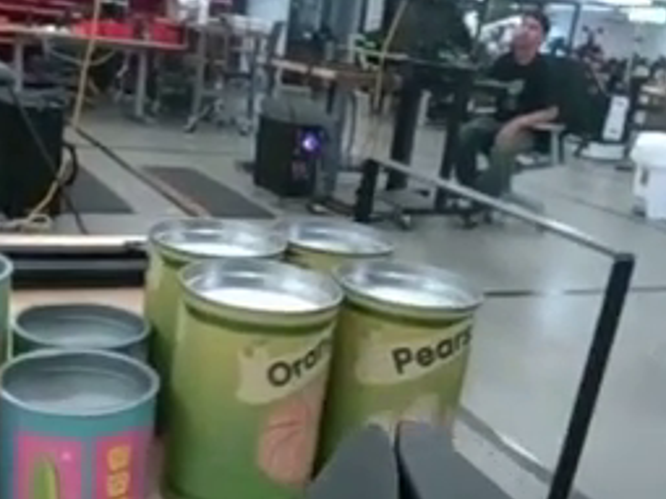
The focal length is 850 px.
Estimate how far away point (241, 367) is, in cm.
34.3
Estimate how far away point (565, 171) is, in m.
5.875
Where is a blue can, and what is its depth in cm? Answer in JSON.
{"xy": [71, 395], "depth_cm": 35.1}
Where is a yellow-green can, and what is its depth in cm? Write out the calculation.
Position in the image: (408, 301)
Endpoints: (336, 358), (466, 372)
Span in the image = sqrt((466 - 336)**2 + (372 - 358)**2) = 131 px
True span ~ 5.9 cm
Depth = focal length * true span / span in the image = 850 * 5.9 / 131 = 38.3 cm
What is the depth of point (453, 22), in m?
4.759
